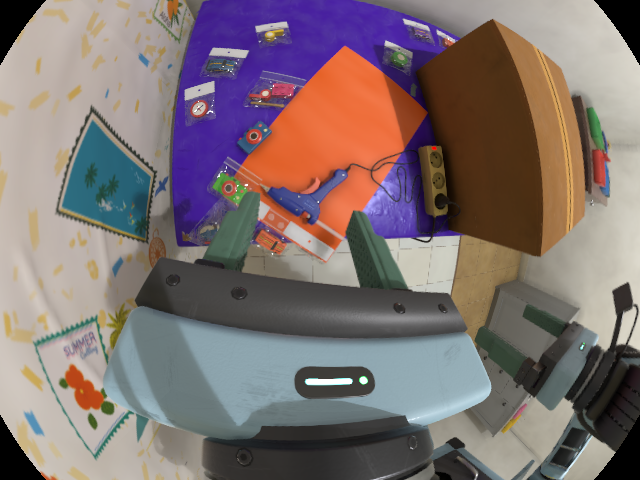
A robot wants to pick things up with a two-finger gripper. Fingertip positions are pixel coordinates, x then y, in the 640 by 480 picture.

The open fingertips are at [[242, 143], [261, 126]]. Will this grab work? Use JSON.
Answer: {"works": false, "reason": "too_narrow"}

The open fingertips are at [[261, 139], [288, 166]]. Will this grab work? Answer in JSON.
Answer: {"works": false, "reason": "finger_hits_object"}

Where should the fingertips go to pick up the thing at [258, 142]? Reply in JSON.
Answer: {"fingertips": [[239, 154], [270, 122]]}

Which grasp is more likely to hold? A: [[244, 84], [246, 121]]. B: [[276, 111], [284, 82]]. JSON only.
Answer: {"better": "B", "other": "misses"}

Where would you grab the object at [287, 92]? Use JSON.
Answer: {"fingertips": [[275, 81], [276, 114]]}

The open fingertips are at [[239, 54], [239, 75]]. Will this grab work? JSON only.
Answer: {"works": false, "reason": "slips"}

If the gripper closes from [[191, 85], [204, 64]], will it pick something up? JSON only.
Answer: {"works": false, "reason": "misses"}

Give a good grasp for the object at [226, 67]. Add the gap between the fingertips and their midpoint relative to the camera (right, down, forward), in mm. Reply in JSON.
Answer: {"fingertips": [[220, 77], [225, 57]], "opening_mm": 51, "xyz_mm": [-196, -348, 315]}

